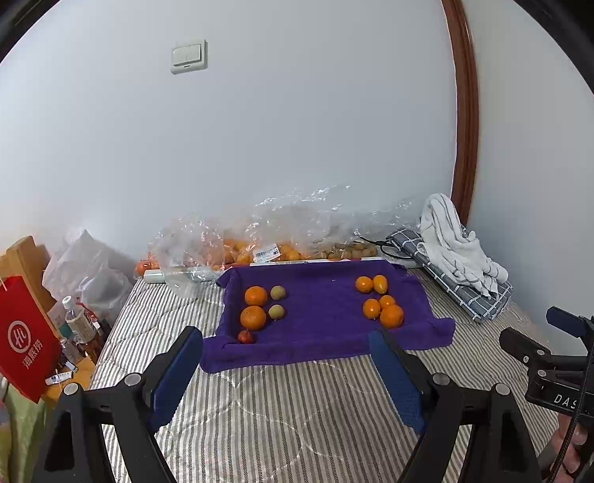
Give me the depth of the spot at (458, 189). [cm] 66.0
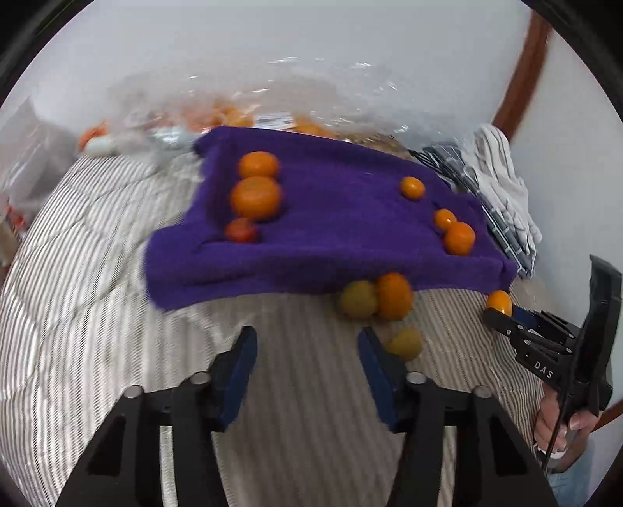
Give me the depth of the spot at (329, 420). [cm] 12.0
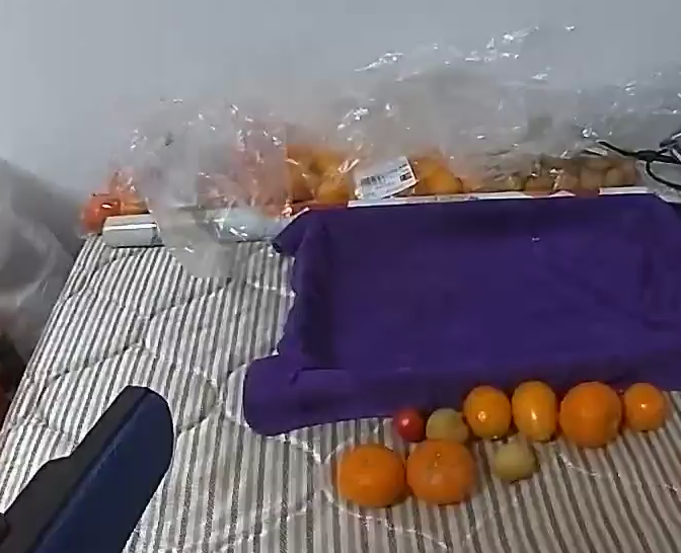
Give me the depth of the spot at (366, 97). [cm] 63.1
